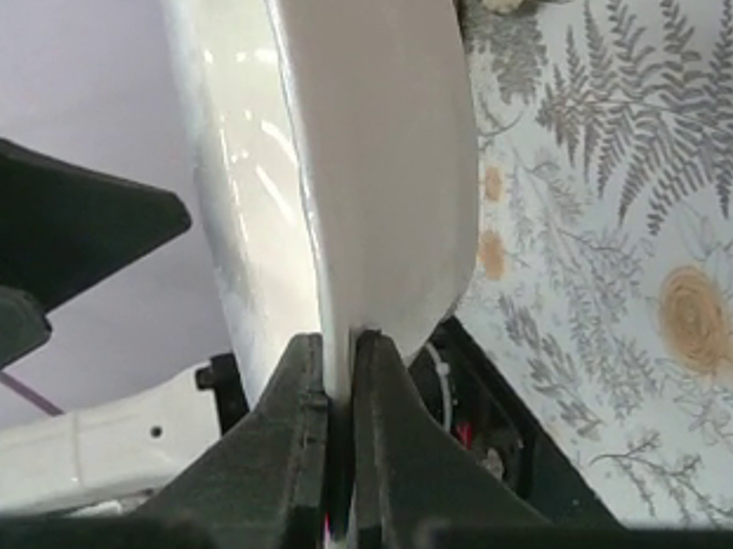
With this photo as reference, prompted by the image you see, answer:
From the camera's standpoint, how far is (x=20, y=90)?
2.390 ft

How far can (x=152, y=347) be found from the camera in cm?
86.7

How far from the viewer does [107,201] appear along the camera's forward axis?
0.299m

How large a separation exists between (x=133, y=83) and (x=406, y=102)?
2.116ft

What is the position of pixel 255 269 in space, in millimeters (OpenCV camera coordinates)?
(-29, -1, 243)

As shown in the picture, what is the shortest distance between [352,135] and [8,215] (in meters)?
0.207

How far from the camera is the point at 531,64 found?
436mm

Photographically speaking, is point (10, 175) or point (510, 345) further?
point (510, 345)

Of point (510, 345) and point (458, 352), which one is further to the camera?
point (458, 352)

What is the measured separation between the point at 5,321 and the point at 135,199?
99 millimetres

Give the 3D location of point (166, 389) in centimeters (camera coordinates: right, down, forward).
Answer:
(-11.4, 6.5, 52.8)

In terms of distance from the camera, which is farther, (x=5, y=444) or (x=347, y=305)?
(x=5, y=444)

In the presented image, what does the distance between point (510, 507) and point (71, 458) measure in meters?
0.480

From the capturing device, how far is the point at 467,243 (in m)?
0.175

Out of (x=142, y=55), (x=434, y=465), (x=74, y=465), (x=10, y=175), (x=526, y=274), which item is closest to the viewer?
(x=434, y=465)

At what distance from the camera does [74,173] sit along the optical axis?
0.982 ft

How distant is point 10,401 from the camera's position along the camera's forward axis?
84.6cm

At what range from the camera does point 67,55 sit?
28.61 inches

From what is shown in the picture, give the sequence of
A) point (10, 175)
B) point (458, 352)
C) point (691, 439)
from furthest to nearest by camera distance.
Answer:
point (458, 352)
point (691, 439)
point (10, 175)

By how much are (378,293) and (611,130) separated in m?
0.263

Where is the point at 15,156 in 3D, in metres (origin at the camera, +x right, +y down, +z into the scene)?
(-0.116, -0.039, 0.302)

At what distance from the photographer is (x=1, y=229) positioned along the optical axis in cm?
30.7

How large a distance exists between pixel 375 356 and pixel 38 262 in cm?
21.2
